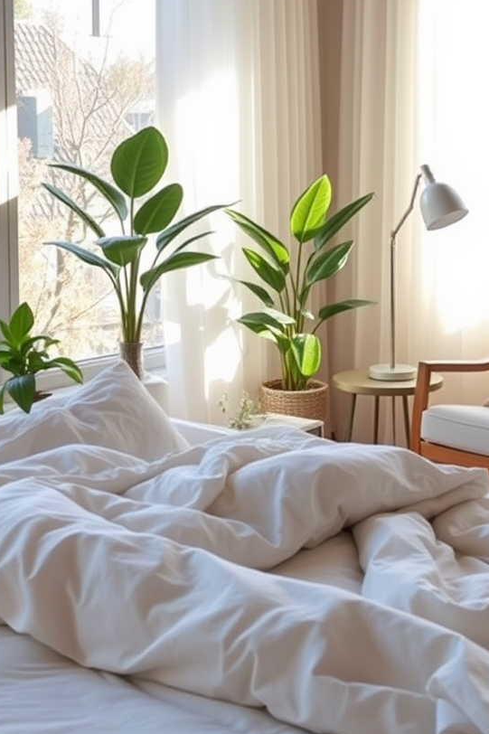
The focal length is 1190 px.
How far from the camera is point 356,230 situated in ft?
16.3

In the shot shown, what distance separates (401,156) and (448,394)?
987 millimetres

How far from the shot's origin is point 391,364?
175 inches

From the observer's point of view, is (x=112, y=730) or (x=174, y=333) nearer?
(x=112, y=730)

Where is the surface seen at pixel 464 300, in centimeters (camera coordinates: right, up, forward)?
(87, 26, 471)

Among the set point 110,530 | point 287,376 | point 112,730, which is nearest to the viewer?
point 112,730

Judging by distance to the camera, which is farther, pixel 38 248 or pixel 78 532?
pixel 38 248

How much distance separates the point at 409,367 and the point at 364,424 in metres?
0.58

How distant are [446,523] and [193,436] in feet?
4.66

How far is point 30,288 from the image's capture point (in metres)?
4.06

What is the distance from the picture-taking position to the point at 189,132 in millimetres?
4284

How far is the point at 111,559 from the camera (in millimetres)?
1806

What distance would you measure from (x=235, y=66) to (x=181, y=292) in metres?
0.88

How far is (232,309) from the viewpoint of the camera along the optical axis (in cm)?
453

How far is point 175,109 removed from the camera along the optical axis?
167 inches

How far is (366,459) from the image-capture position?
87.6 inches

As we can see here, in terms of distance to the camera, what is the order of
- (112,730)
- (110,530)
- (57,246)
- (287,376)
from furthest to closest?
(287,376)
(57,246)
(110,530)
(112,730)

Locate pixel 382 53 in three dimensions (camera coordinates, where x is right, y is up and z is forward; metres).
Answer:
(0.57, 1.28, 4.77)

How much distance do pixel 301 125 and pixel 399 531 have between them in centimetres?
299

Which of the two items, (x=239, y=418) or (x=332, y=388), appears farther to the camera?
(x=332, y=388)

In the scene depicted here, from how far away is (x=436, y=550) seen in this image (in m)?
2.06

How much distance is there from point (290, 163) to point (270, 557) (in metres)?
2.94

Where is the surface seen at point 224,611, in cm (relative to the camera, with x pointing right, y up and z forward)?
(-3, -33, 167)
